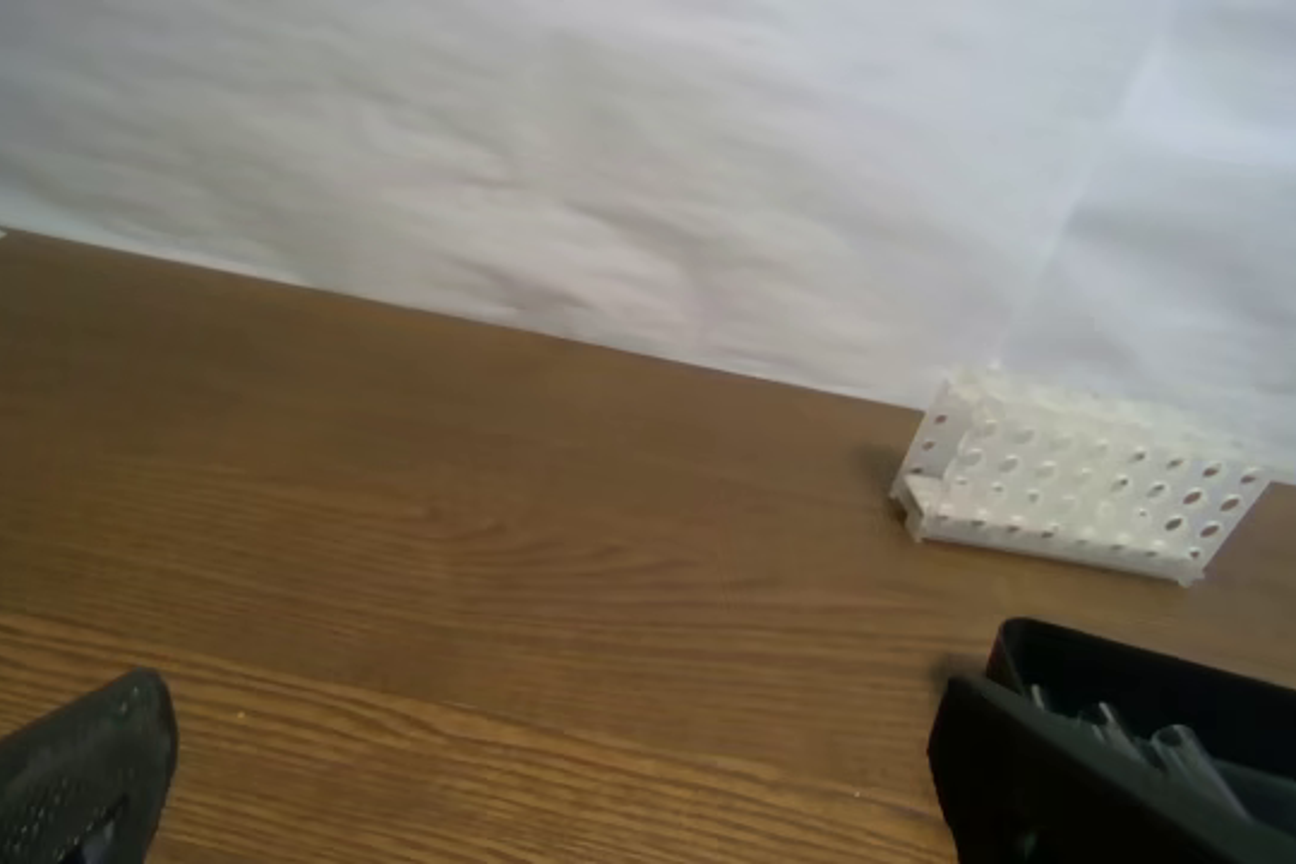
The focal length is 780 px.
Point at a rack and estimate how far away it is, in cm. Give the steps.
Pixel: (1076, 471)
Endpoints: (911, 446), (1251, 505)
Span in the image = √((1251 - 911)² + (505 - 446)²) = 345 px
Real span ≈ 18.8 cm
Distance from the camera = focal length × real span / span in the image = 780 × 18.8 / 345 = 42.5 cm
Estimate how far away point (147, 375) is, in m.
0.485
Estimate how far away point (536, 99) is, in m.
0.554
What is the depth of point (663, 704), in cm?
32.6
